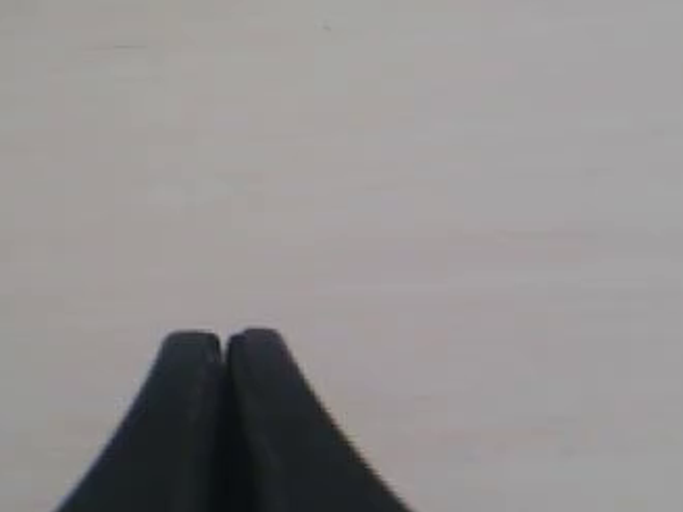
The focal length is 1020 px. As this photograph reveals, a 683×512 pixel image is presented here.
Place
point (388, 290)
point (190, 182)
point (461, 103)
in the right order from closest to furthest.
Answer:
point (388, 290)
point (190, 182)
point (461, 103)

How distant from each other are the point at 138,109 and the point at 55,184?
2.75 inches

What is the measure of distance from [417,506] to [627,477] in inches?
2.59

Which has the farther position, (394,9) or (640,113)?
(394,9)

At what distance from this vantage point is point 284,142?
0.48 m

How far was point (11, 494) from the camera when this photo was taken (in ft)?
1.10

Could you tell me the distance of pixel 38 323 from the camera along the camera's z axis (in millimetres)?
392

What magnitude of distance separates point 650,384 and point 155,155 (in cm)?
23.4

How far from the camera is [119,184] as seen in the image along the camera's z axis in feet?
1.51

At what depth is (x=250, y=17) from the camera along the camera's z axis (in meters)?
0.58

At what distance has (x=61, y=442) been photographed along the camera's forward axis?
0.35 m

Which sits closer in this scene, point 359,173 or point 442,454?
point 442,454

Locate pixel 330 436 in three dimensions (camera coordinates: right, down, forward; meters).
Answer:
(-0.001, 0.016, 0.093)

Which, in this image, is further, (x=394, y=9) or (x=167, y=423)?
(x=394, y=9)

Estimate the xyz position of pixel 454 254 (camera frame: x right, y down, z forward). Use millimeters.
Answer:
(45, -1, 423)

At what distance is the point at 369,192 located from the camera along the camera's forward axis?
454 millimetres

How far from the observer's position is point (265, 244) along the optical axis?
428 millimetres

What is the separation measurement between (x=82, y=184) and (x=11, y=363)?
0.360ft

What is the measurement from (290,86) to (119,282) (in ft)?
0.53

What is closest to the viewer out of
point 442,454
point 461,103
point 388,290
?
point 442,454

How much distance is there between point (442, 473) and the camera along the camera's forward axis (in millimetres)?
344

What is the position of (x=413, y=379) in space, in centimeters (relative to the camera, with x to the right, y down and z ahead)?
(2.4, 4.2, 37.3)

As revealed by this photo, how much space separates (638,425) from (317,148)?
0.19m
